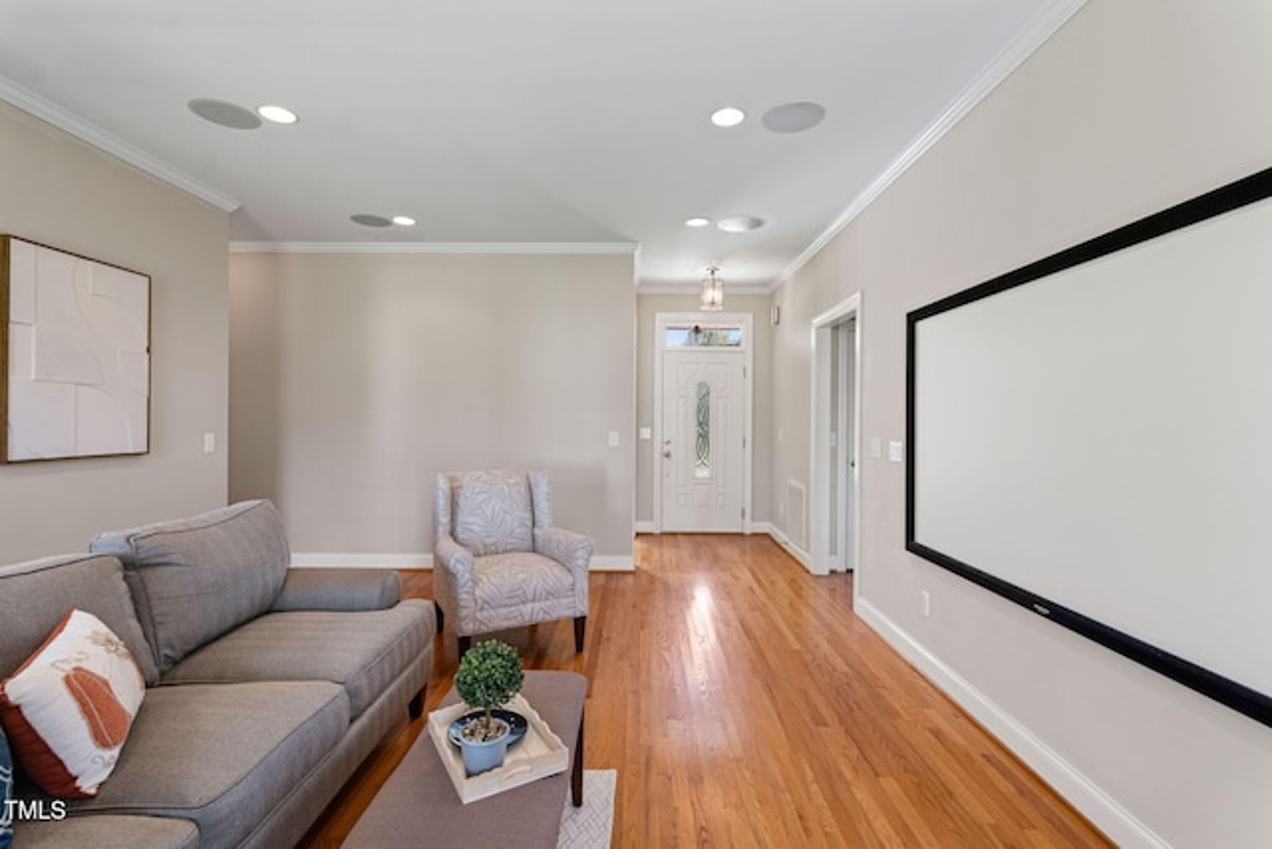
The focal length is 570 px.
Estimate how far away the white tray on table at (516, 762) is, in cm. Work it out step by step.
Opposite edges: (441, 761), (548, 723)
True span ≈ 26.4 cm
Span in the image = sqrt((548 - 441)^2 + (761 - 723)^2) = 114 px
Depth = focal length * true span / span in the image = 570 * 26.4 / 114 = 132.0 cm
